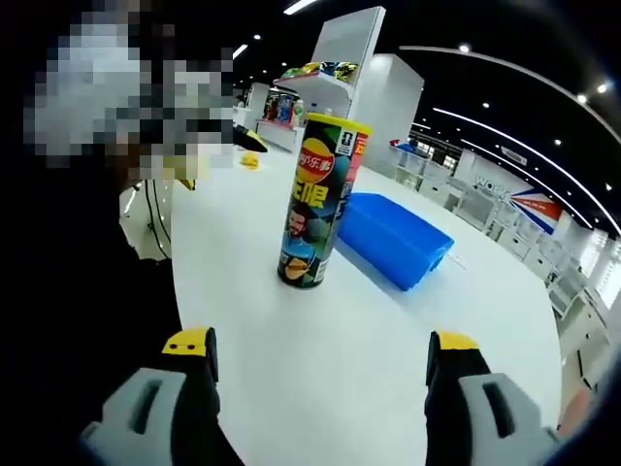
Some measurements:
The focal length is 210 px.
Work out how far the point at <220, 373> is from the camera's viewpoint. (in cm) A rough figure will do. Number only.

14

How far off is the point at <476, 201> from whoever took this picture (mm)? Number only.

1785

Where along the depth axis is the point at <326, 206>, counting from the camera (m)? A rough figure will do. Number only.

0.21

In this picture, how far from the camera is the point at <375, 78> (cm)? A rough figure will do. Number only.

239

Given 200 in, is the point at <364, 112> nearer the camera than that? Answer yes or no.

yes

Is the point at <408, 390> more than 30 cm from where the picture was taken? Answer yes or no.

no

